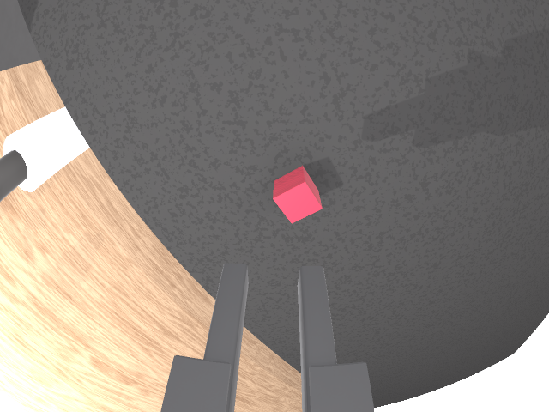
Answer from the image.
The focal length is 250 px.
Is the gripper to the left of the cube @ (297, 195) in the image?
yes
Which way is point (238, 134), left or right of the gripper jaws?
left
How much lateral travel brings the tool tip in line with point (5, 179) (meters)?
left by 0.332
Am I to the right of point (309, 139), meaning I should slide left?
no
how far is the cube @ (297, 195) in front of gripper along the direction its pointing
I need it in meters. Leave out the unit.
0.095
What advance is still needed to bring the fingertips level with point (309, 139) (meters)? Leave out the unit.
0.127
